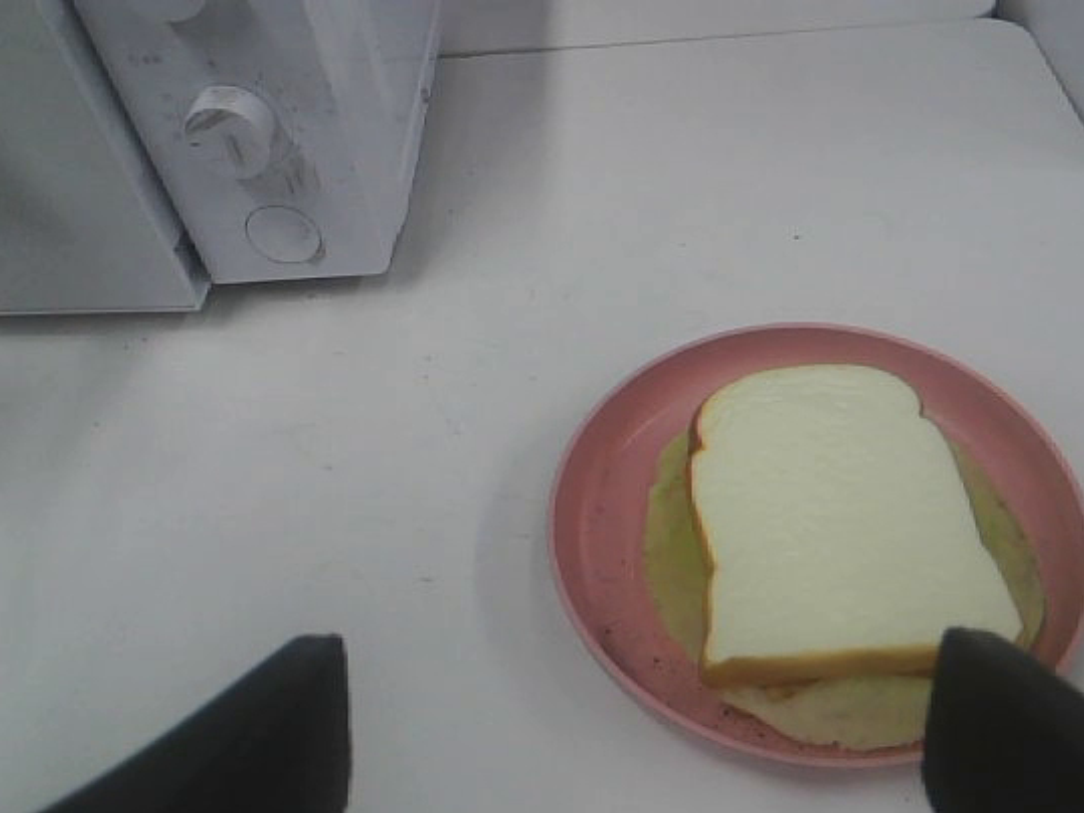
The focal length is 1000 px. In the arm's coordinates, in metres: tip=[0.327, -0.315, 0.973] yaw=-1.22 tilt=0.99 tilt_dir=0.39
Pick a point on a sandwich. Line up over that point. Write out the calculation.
Sandwich: at (839, 528)
Going straight down, the gripper lands: below the picture
Error right in the picture ≈ 0.070 m
Error up in the picture ≈ 0.144 m
Picture right, in the arm's axes = (cos(yaw), sin(yaw)) = (cos(-1.22), sin(-1.22)) = (0.344, -0.939)
Picture up, in the arm's axes = (-sin(yaw), cos(yaw)) = (0.939, 0.344)
Move = error right × picture right + error up × picture up = 0.070 × (0.344, -0.939) + 0.144 × (0.939, 0.344) = (0.159, -0.016) m
New position = tip + move = (0.327, -0.315) + (0.159, -0.016) = (0.486, -0.331) m
Length of the move = √(0.159² + (-0.016)²) = 0.160 m
Already lined up (within 0.02 m)? 0.160 ≥ 0.02, so no
